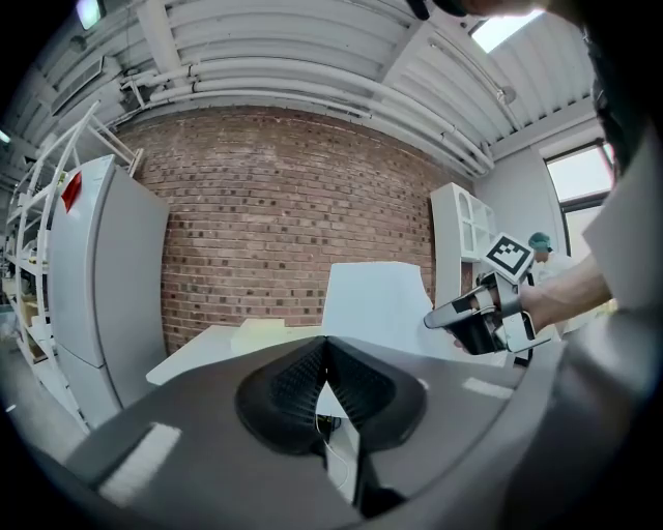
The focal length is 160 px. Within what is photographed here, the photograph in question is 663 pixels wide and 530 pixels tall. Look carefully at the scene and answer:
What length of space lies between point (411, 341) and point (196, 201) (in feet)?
4.379

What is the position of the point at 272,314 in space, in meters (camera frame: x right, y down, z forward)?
(-0.366, 0.331, 0.953)

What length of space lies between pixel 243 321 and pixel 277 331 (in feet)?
0.773

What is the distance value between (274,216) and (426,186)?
156.8cm

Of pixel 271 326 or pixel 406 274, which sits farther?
pixel 271 326

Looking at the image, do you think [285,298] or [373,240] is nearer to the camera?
[285,298]

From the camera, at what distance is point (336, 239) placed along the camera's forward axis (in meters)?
1.099

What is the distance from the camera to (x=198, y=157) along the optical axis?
33.03 inches

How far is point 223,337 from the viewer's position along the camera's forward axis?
714 millimetres

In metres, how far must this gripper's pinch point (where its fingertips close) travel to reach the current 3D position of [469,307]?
0.197

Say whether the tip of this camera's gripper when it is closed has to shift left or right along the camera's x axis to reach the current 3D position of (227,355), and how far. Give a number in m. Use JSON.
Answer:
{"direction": "left", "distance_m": 0.466}

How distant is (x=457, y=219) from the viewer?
1.084m

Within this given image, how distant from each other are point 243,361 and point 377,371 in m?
0.066

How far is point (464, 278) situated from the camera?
153.2 cm

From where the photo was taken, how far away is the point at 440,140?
1233 millimetres

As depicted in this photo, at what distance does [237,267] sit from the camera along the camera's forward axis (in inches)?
35.75

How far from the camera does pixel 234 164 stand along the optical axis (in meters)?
0.921

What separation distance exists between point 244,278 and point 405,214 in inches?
54.88

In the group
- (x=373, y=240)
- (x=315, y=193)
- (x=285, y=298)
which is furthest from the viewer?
(x=373, y=240)

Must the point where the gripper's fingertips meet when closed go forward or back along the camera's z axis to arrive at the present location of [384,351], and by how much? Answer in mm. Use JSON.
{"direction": "back", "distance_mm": 26}

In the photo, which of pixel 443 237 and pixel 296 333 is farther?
pixel 443 237

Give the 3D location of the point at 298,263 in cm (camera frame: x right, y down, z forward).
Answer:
(-20.2, 0.2, 101.8)

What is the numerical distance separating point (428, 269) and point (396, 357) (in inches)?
61.67

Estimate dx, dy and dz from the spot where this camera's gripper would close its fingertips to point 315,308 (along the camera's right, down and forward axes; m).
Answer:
(-0.104, 0.258, 0.923)

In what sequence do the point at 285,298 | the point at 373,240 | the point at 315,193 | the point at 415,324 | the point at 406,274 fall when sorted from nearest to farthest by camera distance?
the point at 415,324, the point at 406,274, the point at 285,298, the point at 315,193, the point at 373,240

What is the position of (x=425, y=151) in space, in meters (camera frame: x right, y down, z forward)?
(1.181, -1.382, 1.511)

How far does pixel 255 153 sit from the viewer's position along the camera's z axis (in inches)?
38.02
